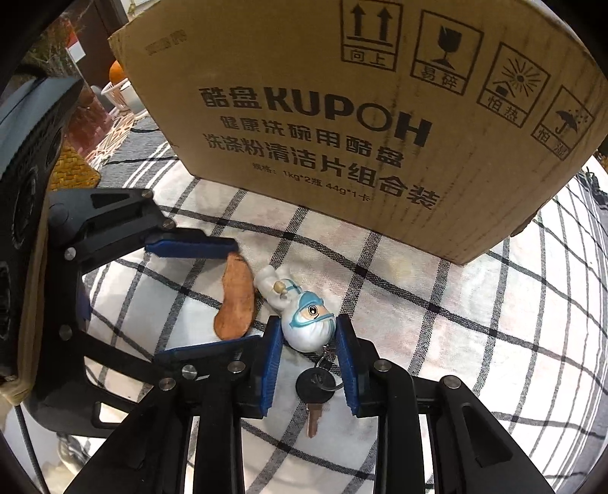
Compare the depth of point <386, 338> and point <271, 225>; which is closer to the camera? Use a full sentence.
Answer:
In the depth comparison of point <386, 338> and point <271, 225>, the closer one is point <386, 338>.
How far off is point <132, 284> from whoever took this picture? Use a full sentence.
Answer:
Point <132, 284> lies at roughly 151 millimetres from the camera.
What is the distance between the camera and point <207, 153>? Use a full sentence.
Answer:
From where the picture was taken, point <207, 153> is about 134 millimetres away.
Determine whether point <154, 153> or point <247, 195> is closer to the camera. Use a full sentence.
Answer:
Of point <154, 153> and point <247, 195>, the one in front from the camera's view is point <247, 195>.
